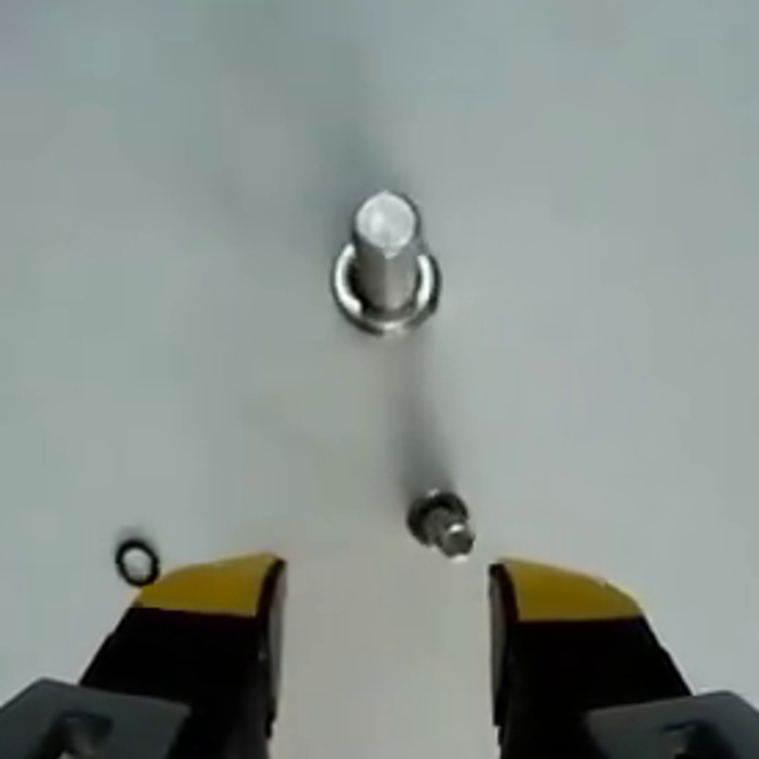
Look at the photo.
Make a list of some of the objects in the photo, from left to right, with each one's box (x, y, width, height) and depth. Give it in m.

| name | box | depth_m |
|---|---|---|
| silver metal bolt | [330, 190, 110, 146] | 0.165 |
| silver metal bolt | [407, 490, 69, 71] | 0.154 |

